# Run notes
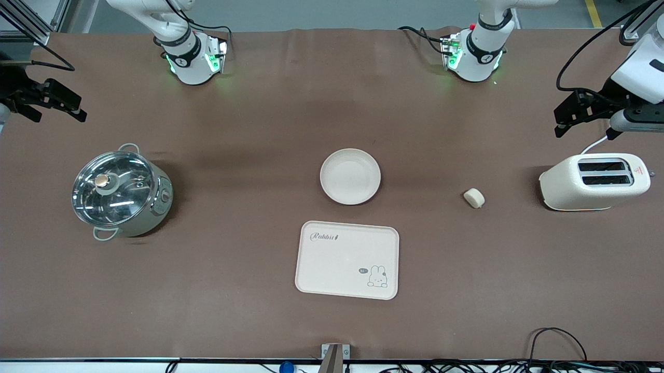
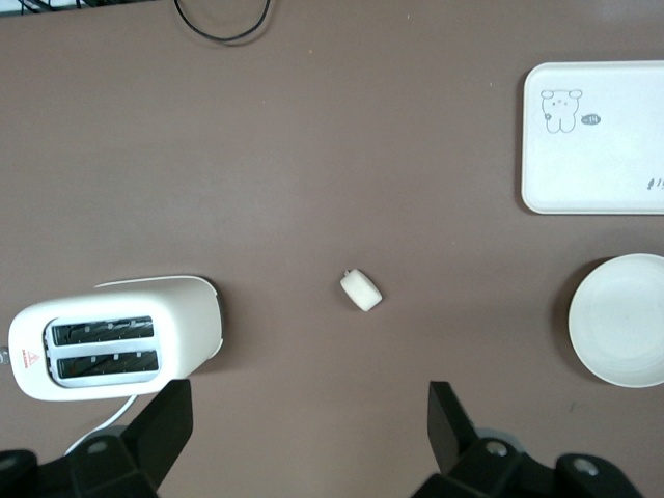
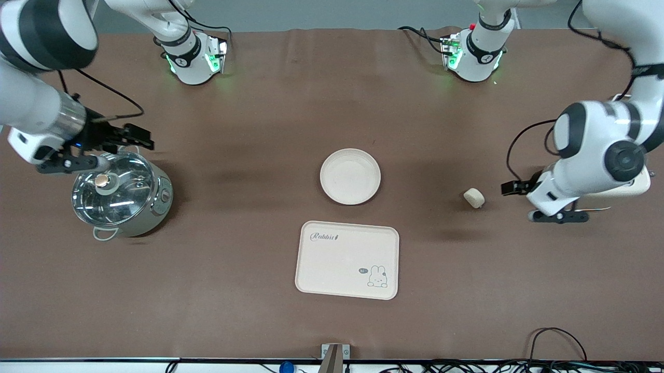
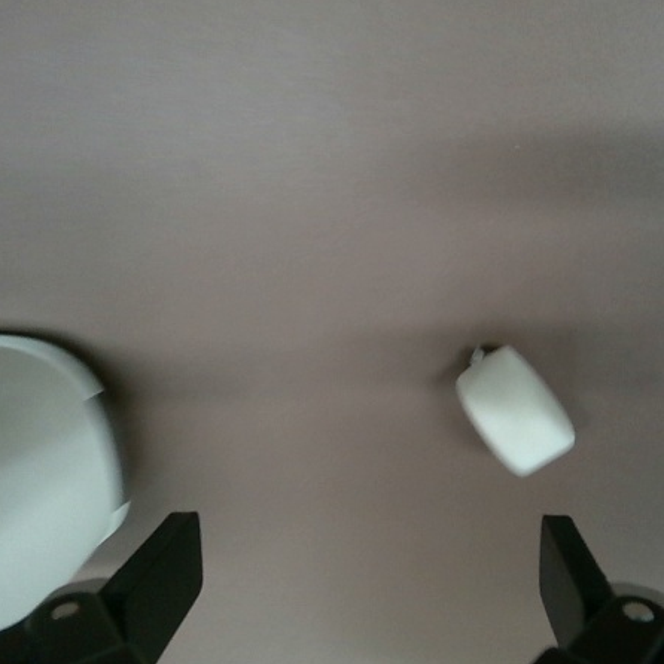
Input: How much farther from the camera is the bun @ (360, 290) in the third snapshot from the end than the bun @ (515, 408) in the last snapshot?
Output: 31.3 cm
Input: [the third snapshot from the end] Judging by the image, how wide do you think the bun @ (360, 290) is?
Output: 4.2 cm
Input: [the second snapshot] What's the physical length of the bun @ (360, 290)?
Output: 7.0 cm
